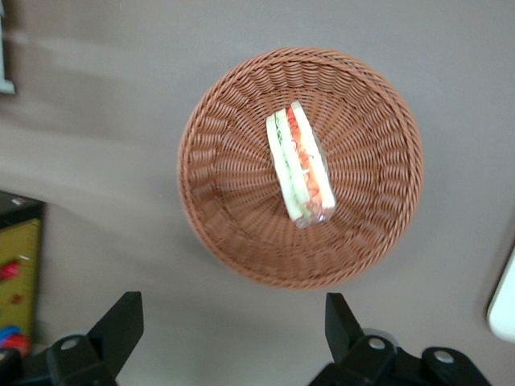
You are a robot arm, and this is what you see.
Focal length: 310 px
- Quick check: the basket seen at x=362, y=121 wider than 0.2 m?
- yes
